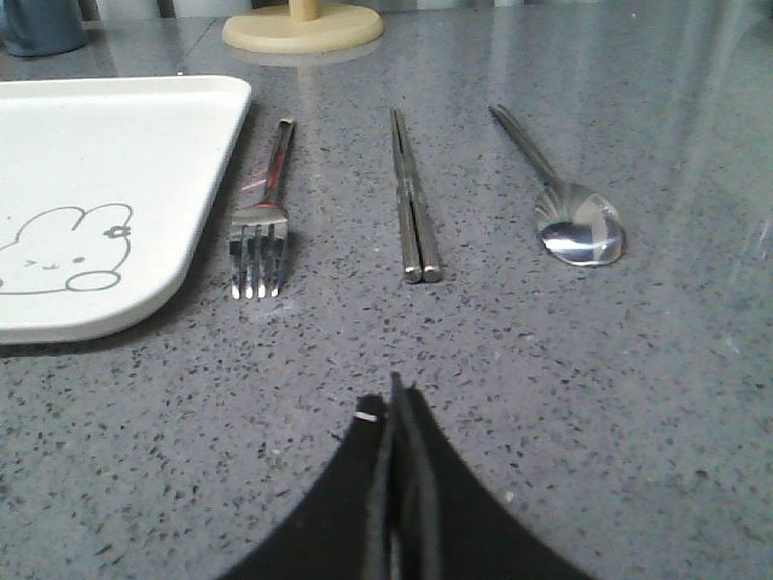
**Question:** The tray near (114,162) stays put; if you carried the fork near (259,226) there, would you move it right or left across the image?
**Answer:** Left

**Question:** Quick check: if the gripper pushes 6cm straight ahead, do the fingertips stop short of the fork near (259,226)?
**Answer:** Yes

